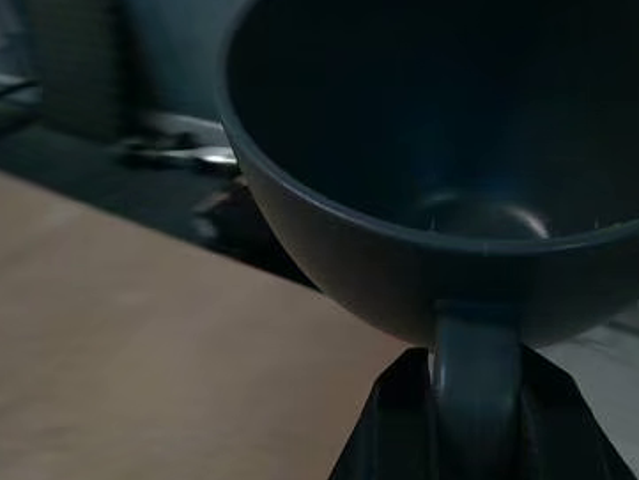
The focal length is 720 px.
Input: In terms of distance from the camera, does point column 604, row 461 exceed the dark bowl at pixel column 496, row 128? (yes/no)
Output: no
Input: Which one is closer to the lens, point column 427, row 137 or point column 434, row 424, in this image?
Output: point column 434, row 424
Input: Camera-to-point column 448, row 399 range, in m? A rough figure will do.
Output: 0.08 meters
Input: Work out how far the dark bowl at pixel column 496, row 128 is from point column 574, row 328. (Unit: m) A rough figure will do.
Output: 0.07 meters
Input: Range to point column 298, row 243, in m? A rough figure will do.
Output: 0.10 meters
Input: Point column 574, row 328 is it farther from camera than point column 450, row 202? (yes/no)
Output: no
